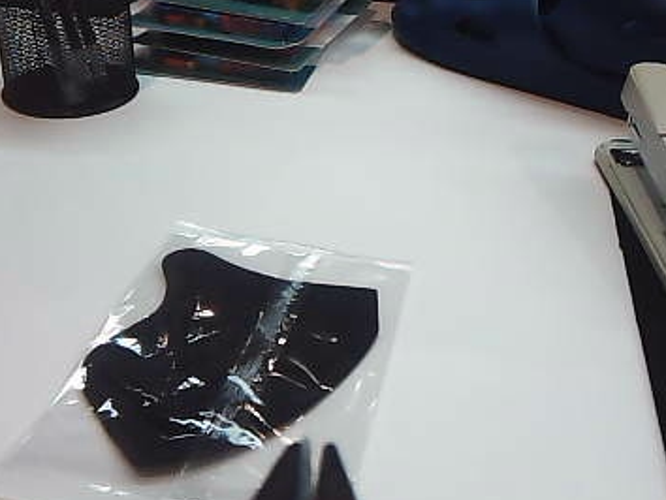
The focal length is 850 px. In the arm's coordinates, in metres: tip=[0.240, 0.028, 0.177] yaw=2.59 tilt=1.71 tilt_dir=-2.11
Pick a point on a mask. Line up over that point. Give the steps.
Mask: at (232, 354)
Spot straight below the gripper: below the picture
Error right in the picture ≈ -0.052 m
Error up in the picture ≈ 0.209 m
Picture right, in the arm's axes = (cos(yaw), sin(yaw)) = (cos(2.59), sin(2.59)) = (-0.852, 0.524)
Picture up, in the arm's axes = (-sin(yaw), cos(yaw)) = (-0.524, -0.852)
Move = error right × picture right + error up × picture up = -0.052 × (-0.852, 0.524) + 0.209 × (-0.524, -0.852) = (-0.065, -0.205) m
Target = tip + move = (0.240, 0.028) + (-0.065, -0.205) = (0.175, -0.177) m
Length of the move = √((-0.065)² + (-0.205)²) = 0.215 m
Lined up before moving (within 0.02 m)? 0.215 ≥ 0.02, so no
